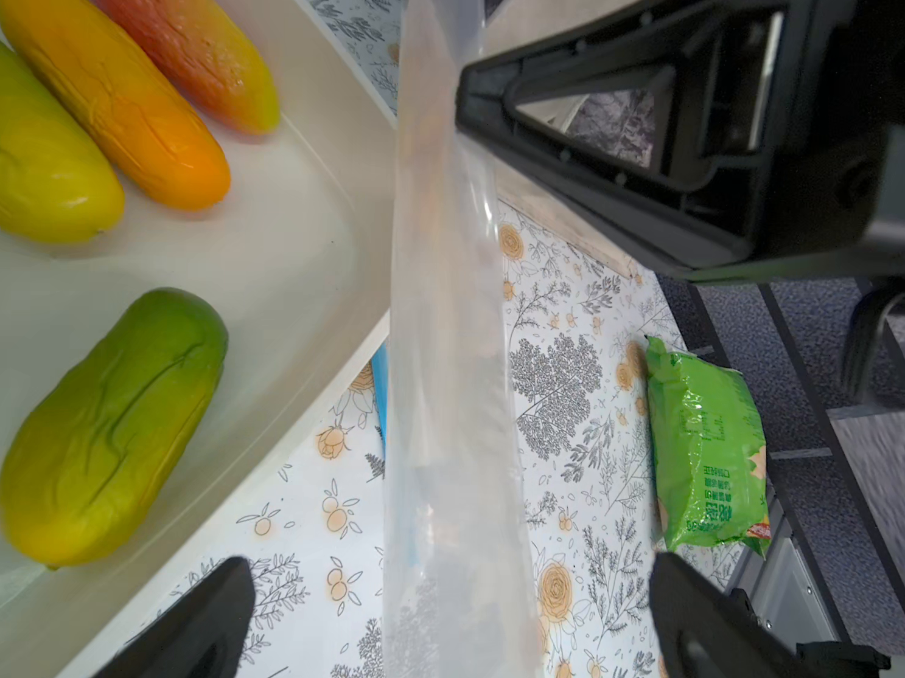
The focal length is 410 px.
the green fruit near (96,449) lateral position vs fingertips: left by 134 millimetres
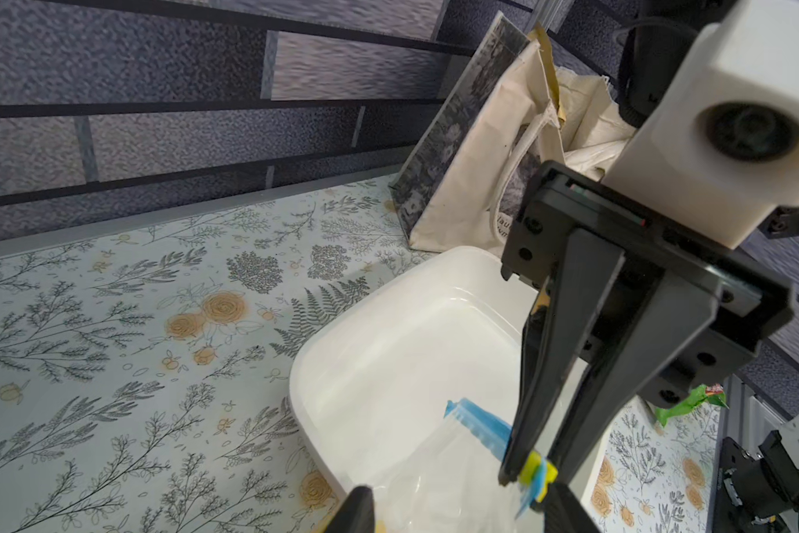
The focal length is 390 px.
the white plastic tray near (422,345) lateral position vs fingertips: left by 39 millimetres
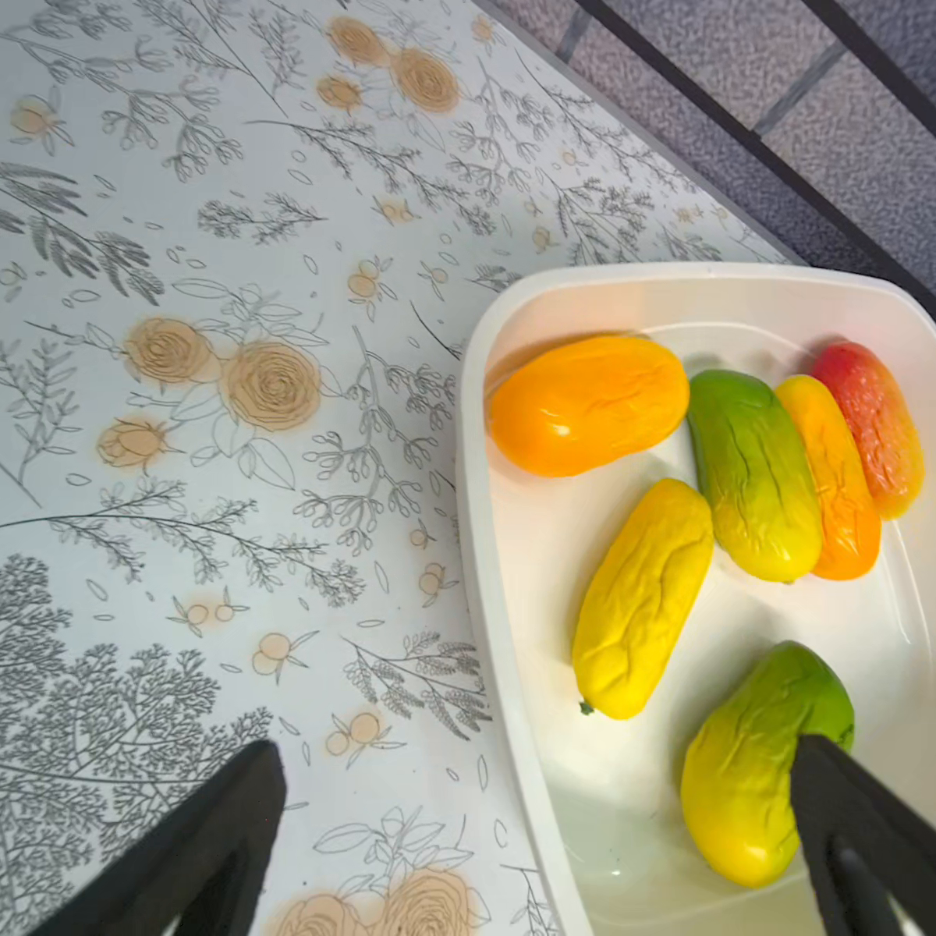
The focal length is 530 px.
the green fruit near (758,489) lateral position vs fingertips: right by 127 millimetres
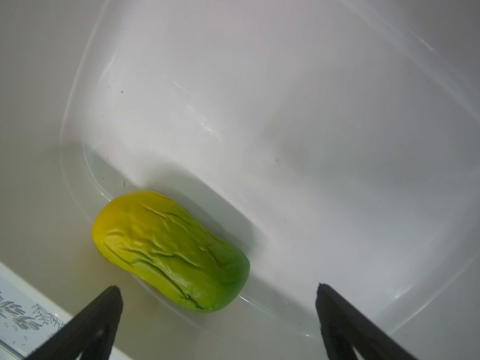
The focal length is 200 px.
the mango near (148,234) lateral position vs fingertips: left by 47 millimetres
